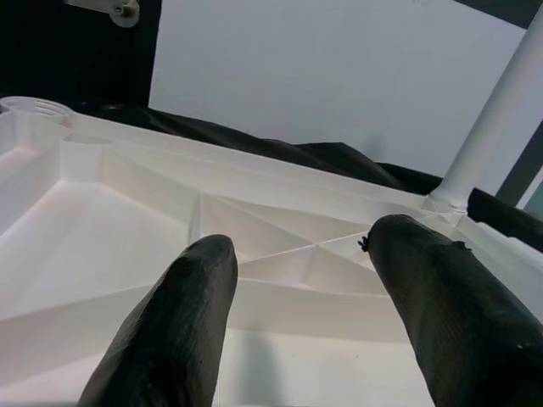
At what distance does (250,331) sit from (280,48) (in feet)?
1.693

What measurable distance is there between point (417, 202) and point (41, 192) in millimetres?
343

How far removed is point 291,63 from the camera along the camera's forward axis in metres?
0.593

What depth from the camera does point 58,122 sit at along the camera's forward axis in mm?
268

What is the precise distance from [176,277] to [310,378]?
0.125m

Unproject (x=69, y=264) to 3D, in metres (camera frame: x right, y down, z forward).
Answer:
(-0.113, 0.034, 0.192)

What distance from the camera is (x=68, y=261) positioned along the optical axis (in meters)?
0.195

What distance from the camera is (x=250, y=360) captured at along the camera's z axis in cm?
16.6

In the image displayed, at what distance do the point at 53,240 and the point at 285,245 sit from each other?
0.145m

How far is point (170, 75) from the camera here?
57.5cm

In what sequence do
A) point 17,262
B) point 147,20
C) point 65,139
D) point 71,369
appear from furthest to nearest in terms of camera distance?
point 147,20 → point 65,139 → point 17,262 → point 71,369

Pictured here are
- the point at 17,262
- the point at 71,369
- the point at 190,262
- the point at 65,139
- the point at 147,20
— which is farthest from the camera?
the point at 147,20

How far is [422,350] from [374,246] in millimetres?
33

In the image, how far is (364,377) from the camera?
0.175 m

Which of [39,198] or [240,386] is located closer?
[240,386]

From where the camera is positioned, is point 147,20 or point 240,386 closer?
point 240,386

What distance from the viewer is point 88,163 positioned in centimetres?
26.6

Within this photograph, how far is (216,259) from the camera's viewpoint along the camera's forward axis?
0.083 metres

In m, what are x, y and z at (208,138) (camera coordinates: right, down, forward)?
(-0.094, -0.094, 0.501)

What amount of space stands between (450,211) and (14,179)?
382 millimetres

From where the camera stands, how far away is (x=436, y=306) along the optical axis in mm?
68

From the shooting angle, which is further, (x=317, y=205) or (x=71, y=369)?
(x=317, y=205)

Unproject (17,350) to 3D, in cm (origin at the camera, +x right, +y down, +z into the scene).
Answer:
(-9.6, 5.5, 13.1)
